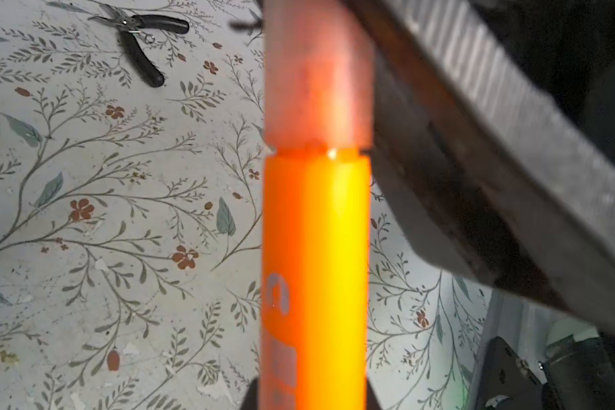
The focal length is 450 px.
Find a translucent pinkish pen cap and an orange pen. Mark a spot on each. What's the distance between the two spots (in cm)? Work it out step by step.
Translucent pinkish pen cap: at (316, 39), depth: about 5.8 cm
Orange pen: at (312, 409), depth: about 5.7 cm
Difference across the image: about 4.4 cm
Depth difference = 5.8 - 5.7 = 0.1 cm
Total distance = sqrt(difference across the image^2 + depth difference^2) = sqrt(4.4^2 + 0.1^2) = 4.4 cm
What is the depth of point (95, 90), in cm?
36.5
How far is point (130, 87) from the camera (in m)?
0.388
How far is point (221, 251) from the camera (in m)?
0.345
